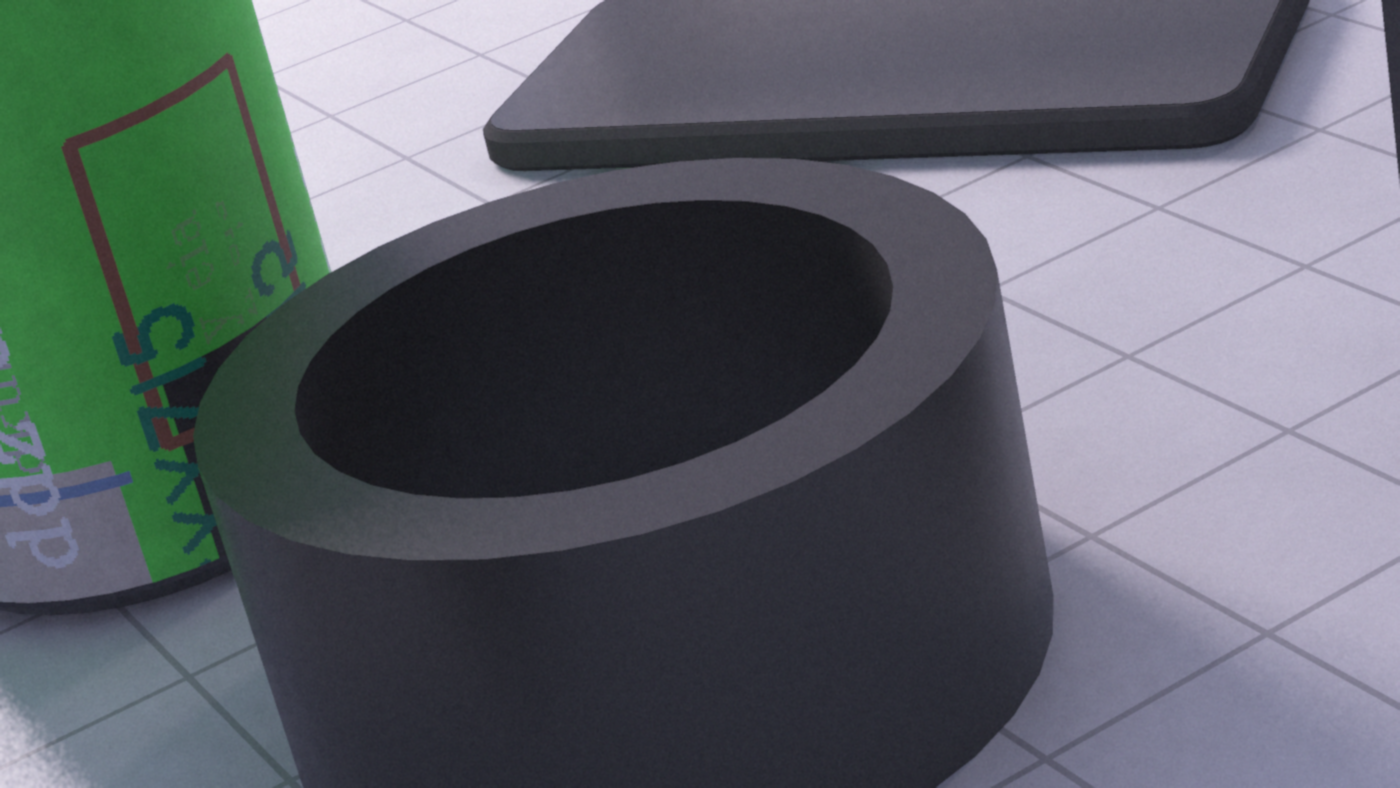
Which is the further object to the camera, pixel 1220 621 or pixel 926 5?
pixel 926 5

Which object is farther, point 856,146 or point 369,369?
point 856,146

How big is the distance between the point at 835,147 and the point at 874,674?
0.627 ft

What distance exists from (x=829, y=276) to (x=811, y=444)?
2.44 inches

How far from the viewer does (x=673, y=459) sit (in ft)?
1.356

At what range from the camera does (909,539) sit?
1.093 feet

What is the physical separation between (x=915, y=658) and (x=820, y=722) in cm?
1.4

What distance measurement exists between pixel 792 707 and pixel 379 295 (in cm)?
9.0

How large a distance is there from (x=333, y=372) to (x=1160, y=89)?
0.177 m

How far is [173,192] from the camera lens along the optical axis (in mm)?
401

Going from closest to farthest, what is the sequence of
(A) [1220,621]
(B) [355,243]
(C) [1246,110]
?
(A) [1220,621], (C) [1246,110], (B) [355,243]

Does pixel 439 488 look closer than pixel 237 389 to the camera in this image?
No

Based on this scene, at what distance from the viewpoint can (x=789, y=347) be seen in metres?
0.397

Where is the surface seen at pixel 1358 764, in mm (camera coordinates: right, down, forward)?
(76, 43, 334)

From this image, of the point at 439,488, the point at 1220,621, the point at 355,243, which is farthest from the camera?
the point at 355,243

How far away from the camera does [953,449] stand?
337mm

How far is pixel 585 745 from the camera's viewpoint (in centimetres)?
33.0

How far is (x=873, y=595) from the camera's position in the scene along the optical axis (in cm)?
33.2

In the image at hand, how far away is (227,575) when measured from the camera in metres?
0.427

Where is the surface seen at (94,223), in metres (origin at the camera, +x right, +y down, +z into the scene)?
(-0.082, -0.023, 0.396)

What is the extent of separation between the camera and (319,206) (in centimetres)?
54.4

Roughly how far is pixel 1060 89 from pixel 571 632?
0.210 metres

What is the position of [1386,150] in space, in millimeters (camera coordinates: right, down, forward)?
(112, -40, 473)
